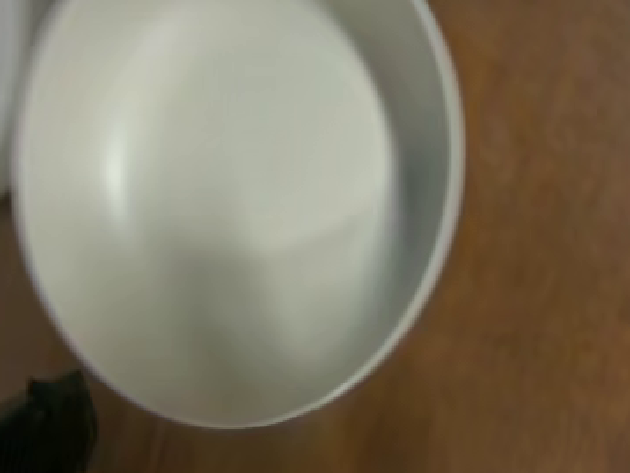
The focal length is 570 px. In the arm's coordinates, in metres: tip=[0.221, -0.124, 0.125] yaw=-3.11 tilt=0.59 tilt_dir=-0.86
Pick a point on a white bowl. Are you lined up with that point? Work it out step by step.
White bowl: pixel (240, 152)
Going straight down, the gripper lands at: (504, 289)
Error right in the image ≈ -0.119 m
Error up in the image ≈ 0.056 m
Image right, in the arm's axes = (cos(yaw), sin(yaw)) = (cos(-3.11), sin(-3.11)) = (-1.000, -0.032)
Image up, in the arm's axes = (-sin(yaw), cos(yaw)) = (0.032, -1.000)
Move = error right × image right + error up × image up = -0.119 × (-1.000, -0.032) + 0.056 × (0.032, -1.000) = (0.121, -0.052) m
Goal = tip + move = (0.221, -0.124) + (0.121, -0.052) = (0.342, -0.176) m
Length of the move = √(0.121² + (-0.052)²) = 0.132 m
Lined up (within 0.02 m)? 0.132 ≥ 0.02, so no
